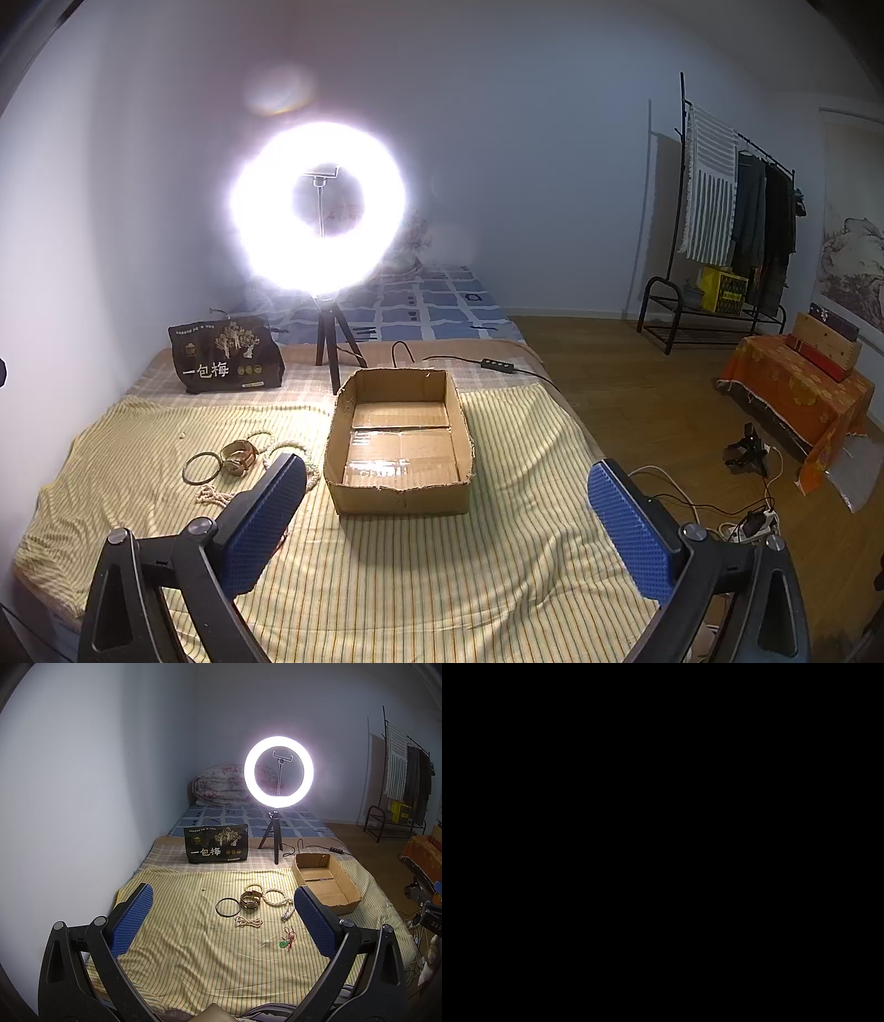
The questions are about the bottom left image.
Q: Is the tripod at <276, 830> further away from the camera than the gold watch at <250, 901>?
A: yes
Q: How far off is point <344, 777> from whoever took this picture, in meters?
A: Its depth is about 1.611 m.
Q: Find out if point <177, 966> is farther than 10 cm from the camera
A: yes
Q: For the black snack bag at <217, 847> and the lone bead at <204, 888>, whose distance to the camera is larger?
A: The black snack bag is further away.
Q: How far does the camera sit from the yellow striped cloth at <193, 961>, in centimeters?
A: Its depth is about 30.4 cm.
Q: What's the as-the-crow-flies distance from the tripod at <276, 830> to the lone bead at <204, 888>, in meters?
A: I get 0.348 m.
